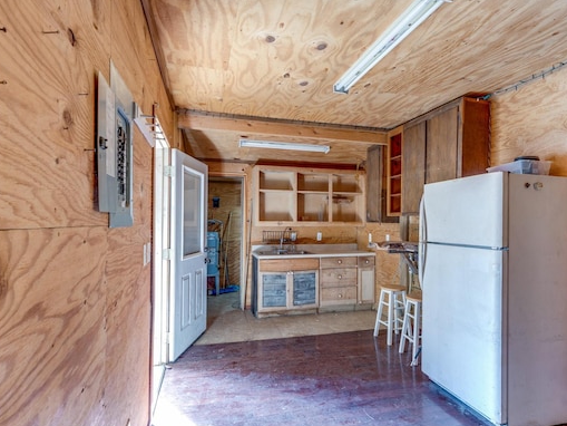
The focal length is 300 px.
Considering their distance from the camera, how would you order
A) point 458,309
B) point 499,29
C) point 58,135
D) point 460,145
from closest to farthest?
point 58,135 < point 499,29 < point 458,309 < point 460,145

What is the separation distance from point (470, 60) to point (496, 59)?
7.1 inches

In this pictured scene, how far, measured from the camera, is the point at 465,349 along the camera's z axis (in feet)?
7.14

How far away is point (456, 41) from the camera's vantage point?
1926 millimetres

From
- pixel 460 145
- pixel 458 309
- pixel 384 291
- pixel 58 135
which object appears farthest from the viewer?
pixel 384 291

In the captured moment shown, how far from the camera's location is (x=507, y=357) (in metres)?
1.95

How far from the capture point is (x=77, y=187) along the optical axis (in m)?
0.82

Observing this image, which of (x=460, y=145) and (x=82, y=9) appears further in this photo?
(x=460, y=145)

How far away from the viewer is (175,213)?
3001mm

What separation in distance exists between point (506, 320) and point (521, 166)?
3.54ft

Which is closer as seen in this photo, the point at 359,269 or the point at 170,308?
the point at 170,308

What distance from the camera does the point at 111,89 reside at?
41.5 inches

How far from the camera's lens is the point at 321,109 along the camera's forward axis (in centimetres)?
315

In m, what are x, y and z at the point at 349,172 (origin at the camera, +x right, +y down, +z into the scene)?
(1.10, -0.68, 5.06)

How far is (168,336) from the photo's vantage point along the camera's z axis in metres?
2.93

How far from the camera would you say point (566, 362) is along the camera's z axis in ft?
6.73

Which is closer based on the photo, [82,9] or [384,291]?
[82,9]

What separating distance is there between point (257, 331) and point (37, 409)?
3.31 meters

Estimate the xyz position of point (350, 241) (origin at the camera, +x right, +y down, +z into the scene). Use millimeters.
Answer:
(1156, 493, 5211)

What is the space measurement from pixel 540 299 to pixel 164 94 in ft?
10.3

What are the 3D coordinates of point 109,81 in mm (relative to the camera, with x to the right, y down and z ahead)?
(-596, -449, 1050)

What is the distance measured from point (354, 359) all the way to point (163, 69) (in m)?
3.08

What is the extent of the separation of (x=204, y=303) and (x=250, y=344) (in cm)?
77
